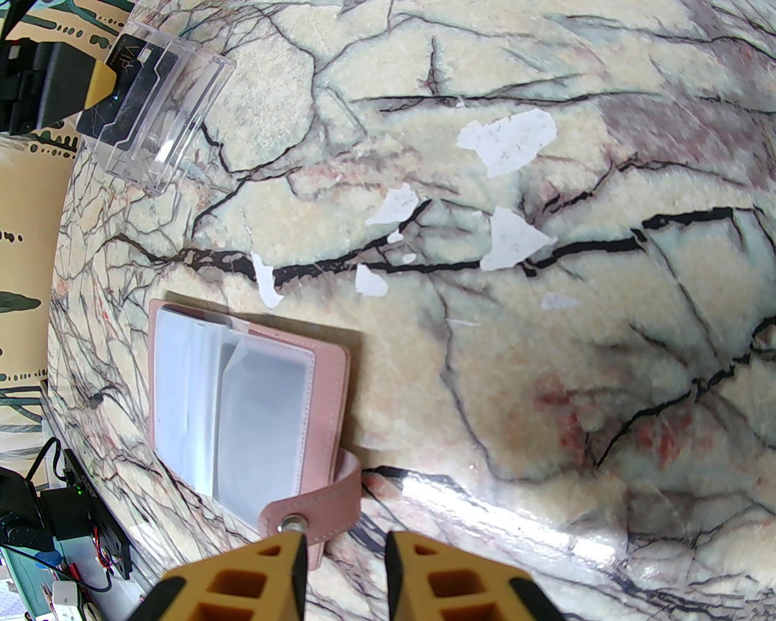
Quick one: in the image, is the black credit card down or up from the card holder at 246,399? up
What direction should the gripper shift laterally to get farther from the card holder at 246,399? right
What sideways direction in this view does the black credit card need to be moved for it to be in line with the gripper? right
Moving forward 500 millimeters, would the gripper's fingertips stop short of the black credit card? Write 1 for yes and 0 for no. 0
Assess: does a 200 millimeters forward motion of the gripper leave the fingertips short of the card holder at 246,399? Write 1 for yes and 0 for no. 0
